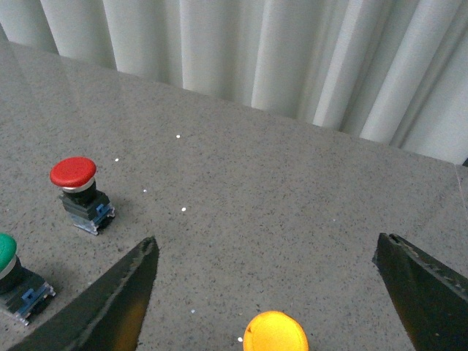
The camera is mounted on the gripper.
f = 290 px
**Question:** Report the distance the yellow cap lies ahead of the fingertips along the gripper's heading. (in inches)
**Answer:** Approx. 1.2 inches.

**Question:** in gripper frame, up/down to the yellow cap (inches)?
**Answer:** Down: 3.9 inches.

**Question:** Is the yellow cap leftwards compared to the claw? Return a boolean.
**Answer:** False

